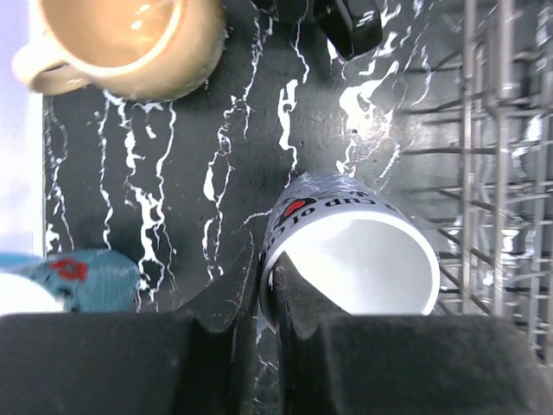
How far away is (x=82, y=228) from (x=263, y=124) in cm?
18.4

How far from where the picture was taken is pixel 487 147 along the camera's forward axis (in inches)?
9.57

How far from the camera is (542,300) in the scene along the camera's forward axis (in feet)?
0.850

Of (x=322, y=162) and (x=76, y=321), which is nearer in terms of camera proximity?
(x=76, y=321)

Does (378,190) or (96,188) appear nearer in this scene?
(378,190)

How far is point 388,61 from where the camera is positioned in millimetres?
243

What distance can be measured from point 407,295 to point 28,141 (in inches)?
12.53

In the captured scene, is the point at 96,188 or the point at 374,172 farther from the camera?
the point at 96,188

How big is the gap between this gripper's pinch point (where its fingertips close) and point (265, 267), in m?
0.027

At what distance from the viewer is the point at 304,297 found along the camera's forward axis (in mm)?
86

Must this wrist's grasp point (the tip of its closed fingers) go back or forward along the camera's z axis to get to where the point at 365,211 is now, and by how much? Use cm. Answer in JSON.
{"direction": "back", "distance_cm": 3.2}

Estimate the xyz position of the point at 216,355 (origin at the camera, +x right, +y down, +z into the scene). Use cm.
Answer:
(-0.8, 2.1, 4.9)

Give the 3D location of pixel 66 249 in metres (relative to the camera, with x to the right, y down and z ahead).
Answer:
(-0.183, 0.036, 0.303)

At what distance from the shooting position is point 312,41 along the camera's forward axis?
24.7 centimetres

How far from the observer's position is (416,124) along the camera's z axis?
0.249m

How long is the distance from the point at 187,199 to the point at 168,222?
0.027 m

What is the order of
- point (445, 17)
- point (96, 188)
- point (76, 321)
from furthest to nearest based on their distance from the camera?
1. point (96, 188)
2. point (445, 17)
3. point (76, 321)

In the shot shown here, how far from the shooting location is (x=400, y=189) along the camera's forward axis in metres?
0.258

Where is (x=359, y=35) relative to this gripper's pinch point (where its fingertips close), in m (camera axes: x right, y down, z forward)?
(0.044, -0.102, 0.011)

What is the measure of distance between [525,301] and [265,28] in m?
0.289

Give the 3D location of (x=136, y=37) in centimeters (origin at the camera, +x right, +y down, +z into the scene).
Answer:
(-9.7, -12.5, 24.3)

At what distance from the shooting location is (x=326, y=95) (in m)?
0.253

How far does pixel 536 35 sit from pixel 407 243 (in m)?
0.204

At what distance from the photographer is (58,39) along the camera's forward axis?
7.12 inches

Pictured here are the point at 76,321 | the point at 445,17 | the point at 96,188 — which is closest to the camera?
the point at 76,321

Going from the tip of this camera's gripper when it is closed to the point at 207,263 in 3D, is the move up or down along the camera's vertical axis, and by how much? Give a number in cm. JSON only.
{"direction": "down", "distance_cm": 2.7}

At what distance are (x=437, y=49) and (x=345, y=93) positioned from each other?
0.070m
